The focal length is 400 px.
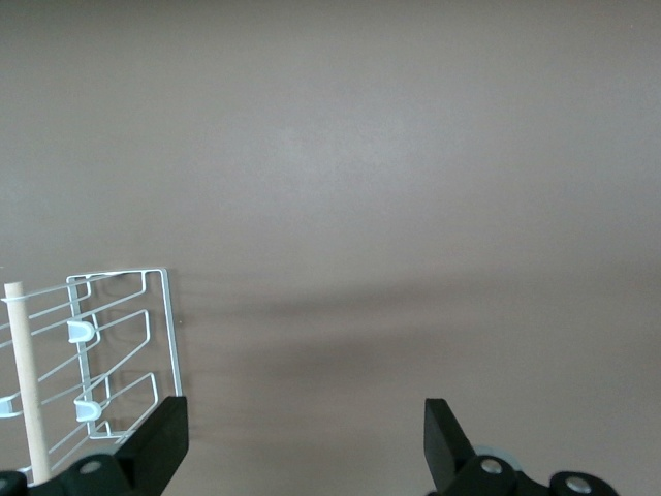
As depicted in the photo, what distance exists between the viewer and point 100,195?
52.7 cm

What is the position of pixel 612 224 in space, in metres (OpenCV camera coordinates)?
(0.358, -0.036, 0.509)

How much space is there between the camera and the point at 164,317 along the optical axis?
540mm

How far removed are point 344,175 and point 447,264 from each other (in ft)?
0.580

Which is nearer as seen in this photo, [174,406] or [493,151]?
[174,406]

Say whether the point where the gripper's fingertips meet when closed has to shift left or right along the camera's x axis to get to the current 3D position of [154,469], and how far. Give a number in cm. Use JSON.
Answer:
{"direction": "left", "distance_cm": 4.6}

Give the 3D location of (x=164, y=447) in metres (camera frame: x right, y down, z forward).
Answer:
(-0.056, 0.064, 0.131)

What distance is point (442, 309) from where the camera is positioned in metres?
0.528

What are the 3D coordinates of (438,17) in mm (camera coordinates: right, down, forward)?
(129, -290, 490)

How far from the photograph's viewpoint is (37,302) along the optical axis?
543 millimetres

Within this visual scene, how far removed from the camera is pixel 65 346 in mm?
549

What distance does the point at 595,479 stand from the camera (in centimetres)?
9.5

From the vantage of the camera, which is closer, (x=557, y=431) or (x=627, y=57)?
(x=627, y=57)

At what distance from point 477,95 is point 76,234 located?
21.78 inches

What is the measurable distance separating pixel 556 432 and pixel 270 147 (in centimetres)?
54.1

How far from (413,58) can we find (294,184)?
0.708ft

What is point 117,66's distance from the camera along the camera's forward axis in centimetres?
50.8

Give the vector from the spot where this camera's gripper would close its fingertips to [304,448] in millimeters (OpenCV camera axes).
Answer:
(-31, 211, 391)

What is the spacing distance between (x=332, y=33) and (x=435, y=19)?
5.06 inches

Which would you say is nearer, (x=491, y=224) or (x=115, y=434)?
(x=491, y=224)

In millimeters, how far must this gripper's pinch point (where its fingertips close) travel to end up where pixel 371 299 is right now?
370

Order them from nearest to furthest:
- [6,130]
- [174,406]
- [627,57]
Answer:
[174,406]
[627,57]
[6,130]

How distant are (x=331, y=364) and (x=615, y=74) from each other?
0.513 meters

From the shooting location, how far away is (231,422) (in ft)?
1.818

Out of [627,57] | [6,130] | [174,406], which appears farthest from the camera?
[6,130]

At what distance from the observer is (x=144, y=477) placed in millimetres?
118

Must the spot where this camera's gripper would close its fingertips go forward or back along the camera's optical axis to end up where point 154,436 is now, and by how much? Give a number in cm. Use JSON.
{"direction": "back", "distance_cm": 4.1}
